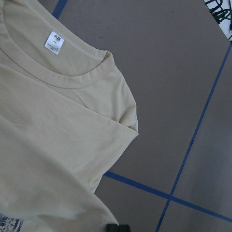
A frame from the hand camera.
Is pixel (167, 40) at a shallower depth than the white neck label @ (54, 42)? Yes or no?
No
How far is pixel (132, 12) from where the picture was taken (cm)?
37.7 centimeters
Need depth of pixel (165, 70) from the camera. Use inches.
17.6 inches
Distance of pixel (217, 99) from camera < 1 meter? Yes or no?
Yes
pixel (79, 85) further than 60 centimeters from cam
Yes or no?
No
